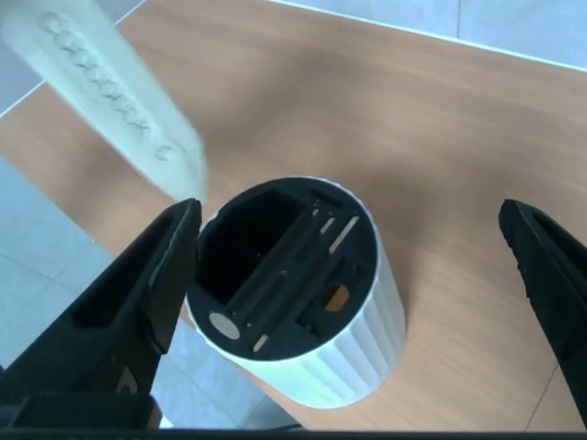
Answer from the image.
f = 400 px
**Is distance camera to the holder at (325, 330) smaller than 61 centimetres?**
yes

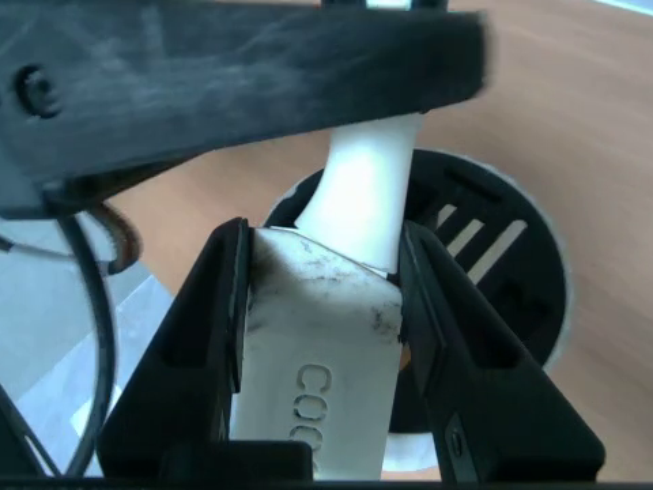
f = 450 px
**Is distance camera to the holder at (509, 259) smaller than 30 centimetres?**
yes

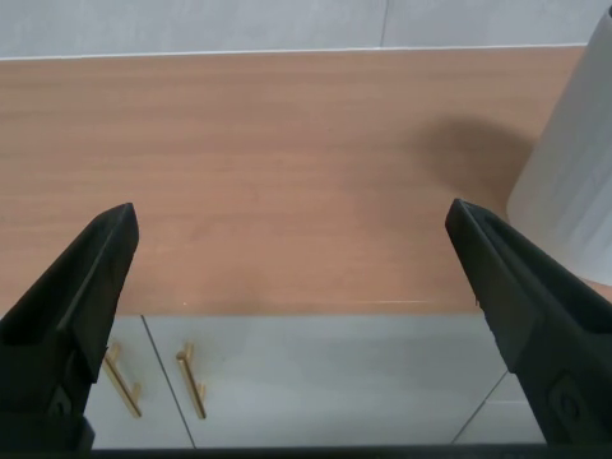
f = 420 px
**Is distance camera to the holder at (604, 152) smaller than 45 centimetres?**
yes

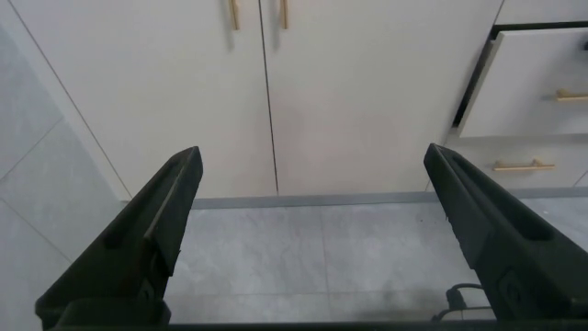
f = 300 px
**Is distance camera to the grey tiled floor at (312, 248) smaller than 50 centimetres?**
no

